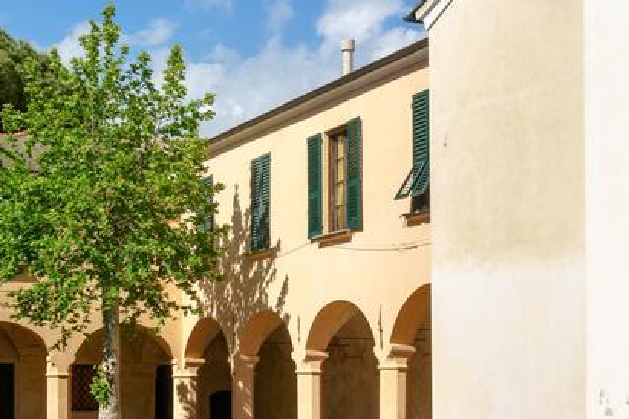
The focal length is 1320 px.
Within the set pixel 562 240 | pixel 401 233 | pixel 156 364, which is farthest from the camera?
pixel 156 364

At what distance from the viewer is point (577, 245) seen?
1134 cm

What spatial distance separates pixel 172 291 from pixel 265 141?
526 centimetres

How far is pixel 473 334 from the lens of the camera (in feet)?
41.6

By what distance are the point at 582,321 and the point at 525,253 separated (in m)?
1.03

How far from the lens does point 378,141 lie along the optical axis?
20998 mm

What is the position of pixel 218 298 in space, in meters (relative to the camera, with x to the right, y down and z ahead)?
(-1.96, 1.82, 26.71)

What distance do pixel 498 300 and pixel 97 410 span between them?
19.6m

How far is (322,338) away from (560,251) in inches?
483

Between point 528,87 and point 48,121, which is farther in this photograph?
point 48,121

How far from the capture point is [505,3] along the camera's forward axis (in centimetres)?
1254

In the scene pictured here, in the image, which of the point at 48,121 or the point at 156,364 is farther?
the point at 156,364

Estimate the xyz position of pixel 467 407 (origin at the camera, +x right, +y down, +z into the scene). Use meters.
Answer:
(1.47, 1.91, 12.69)

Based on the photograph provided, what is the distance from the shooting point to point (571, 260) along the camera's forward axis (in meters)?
11.4

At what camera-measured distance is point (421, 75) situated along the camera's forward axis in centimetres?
1977

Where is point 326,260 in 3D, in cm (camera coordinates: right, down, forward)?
(21, 88, 2257)

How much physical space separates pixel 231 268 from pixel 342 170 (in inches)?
184

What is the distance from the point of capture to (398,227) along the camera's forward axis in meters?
20.5

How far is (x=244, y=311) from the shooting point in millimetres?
25601

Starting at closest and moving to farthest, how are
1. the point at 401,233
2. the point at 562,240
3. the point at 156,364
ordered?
the point at 562,240 < the point at 401,233 < the point at 156,364

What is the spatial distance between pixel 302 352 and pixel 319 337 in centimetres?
44

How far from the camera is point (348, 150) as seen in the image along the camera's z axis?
21962mm
